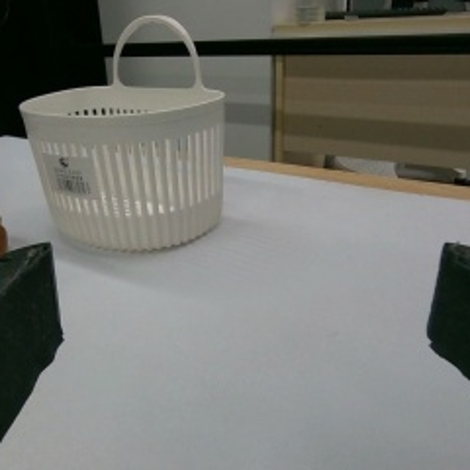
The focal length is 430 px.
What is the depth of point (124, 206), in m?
0.29
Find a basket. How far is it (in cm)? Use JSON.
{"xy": [126, 141], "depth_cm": 26.7}
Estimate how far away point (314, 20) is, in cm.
131.4
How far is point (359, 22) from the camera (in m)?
1.24
